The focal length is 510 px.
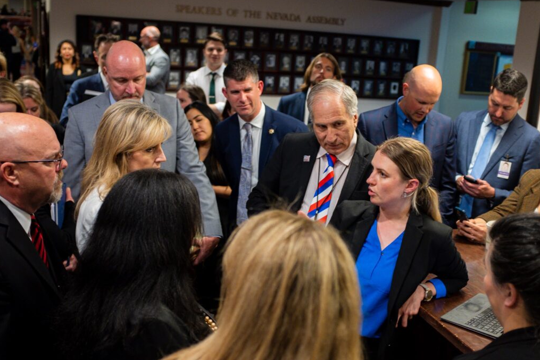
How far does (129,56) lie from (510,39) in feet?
32.7

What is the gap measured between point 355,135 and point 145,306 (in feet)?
5.52

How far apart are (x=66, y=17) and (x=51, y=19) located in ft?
0.66

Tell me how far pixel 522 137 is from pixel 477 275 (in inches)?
59.6

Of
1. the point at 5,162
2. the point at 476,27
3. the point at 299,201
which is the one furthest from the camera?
the point at 476,27

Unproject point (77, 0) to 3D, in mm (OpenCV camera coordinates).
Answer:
(-2860, -2672, 7678)

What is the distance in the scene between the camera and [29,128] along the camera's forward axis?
6.07 ft

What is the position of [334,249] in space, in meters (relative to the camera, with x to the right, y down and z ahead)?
(0.12, 0.13, 0.93)

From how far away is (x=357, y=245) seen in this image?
2.31 m

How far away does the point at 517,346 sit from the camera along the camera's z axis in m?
1.26

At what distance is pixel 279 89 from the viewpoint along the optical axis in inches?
348

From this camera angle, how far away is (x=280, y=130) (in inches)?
133

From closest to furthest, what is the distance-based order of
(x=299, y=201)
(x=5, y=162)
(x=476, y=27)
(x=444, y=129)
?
(x=5, y=162) → (x=299, y=201) → (x=444, y=129) → (x=476, y=27)

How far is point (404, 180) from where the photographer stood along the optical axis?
2236mm

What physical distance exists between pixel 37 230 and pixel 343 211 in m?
1.33

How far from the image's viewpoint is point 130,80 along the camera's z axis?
2.93 m

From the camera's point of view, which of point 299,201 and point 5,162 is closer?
point 5,162

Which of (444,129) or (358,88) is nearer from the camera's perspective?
(444,129)

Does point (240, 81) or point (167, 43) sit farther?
point (167, 43)

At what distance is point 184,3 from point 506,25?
6.66m

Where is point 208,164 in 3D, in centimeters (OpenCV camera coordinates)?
(-45, -12, 378)

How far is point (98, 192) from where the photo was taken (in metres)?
2.05

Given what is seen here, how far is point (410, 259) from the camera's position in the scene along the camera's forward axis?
2.19 meters
